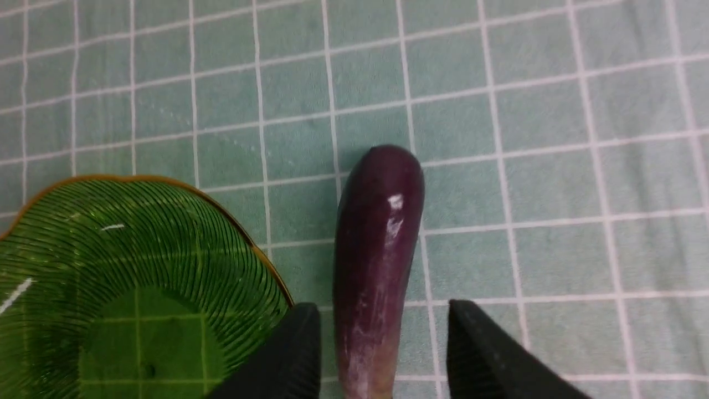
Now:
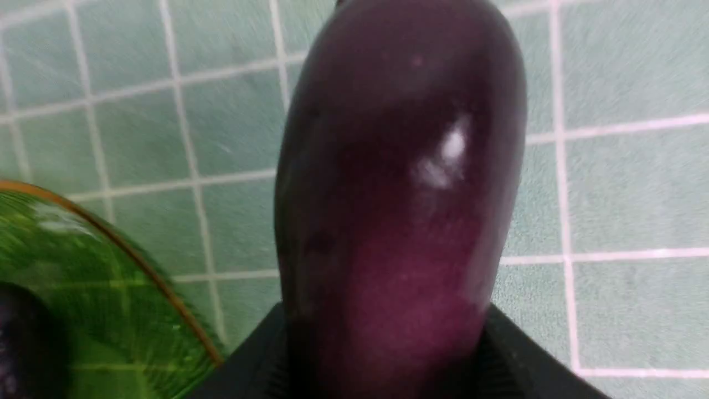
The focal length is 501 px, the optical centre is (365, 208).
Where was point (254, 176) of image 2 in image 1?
[306, 179]
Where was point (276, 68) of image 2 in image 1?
[328, 117]
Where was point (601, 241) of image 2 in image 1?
[524, 218]
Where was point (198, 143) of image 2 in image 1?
[272, 161]
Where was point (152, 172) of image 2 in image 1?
[237, 181]
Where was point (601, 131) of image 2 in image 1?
[522, 154]
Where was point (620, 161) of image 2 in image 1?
[533, 171]
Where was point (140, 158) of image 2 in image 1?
[230, 171]
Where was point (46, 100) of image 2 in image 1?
[164, 133]
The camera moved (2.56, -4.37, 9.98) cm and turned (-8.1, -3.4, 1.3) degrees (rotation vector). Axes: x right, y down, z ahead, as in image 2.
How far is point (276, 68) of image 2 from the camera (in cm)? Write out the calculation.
Match in image 1: (328, 117)
Lens distortion: small
Without the rotation = (328, 117) rotated by (8.1, 3.4, -1.3) degrees = (354, 42)
Parallax in x = 354 − 276 = 78 px
Pixels from centre = 354 − 365 = -11 px
Depth = (focal length × move right − pixels from centre × move ahead) / parallax = (501 × 2.56 − (-11) × 9.98) / 78 = (1282.56 − (-109.78)) / 78 = 1392.34 / 78 = 17.9 cm
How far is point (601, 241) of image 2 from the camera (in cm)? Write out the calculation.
Match in image 1: (524, 218)
Lens distortion: small
Without the rotation = (524, 218) rotated by (8.1, 3.4, -1.3) degrees = (558, 142)
Parallax in y = 142 − 241 = -99 px
Pixels from centre = 142 − 208 = -66 px
Depth = (focal length × move down − pixels from centre × move ahead) / parallax = (501 × (-4.37) − (-66) × 9.98) / (-99) = (-2189.37 − (-658.68)) / (-99) = -1530.69 / (-99) = 15.5 cm
